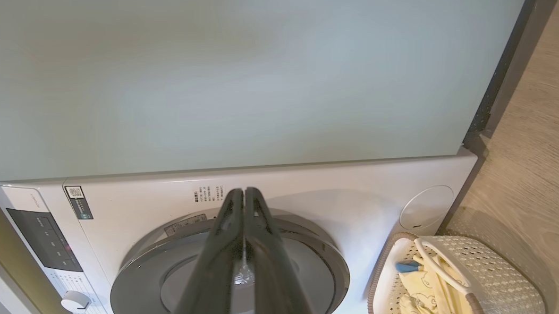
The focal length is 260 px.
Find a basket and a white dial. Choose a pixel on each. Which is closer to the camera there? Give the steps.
Basket: pixel (504, 297), depth: about 34.3 cm
White dial: pixel (76, 302), depth: about 51.3 cm
Compare the depths: 34.3 < 51.3
Closer to the camera: basket
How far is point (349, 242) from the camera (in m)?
0.511
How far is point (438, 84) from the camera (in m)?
0.357
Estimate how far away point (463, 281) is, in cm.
36.2
